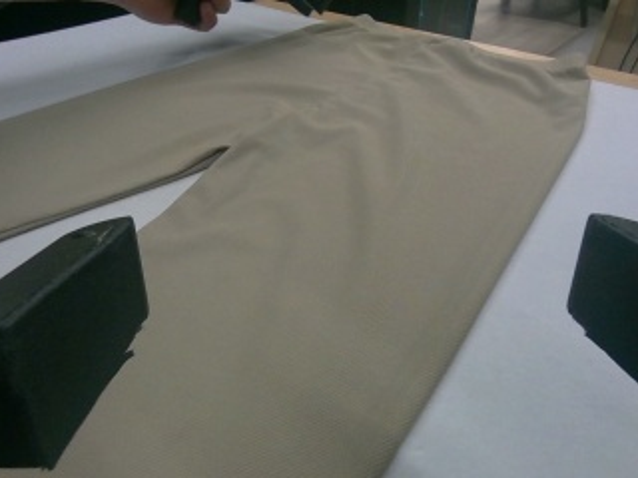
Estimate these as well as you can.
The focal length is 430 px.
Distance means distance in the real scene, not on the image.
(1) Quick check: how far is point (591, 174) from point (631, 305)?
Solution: 22.3 cm or so.
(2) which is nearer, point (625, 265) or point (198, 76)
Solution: Looks like point (625, 265).
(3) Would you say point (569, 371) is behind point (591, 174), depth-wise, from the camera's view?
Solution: nope
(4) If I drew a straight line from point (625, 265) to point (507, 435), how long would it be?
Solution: ~9.1 cm
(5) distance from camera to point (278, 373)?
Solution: It's 16.6 cm away.
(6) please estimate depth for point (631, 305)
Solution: It's about 7.5 cm away.
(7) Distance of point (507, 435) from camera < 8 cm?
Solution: nope
